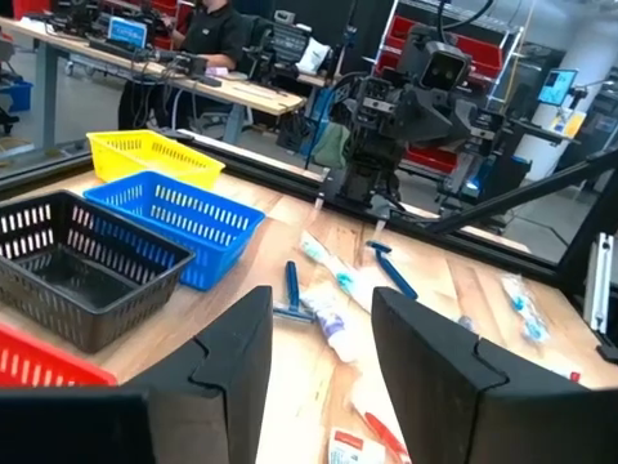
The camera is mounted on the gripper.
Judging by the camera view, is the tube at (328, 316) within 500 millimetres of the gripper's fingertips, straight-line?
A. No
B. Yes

B. Yes

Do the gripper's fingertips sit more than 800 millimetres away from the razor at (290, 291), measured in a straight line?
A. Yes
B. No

B. No

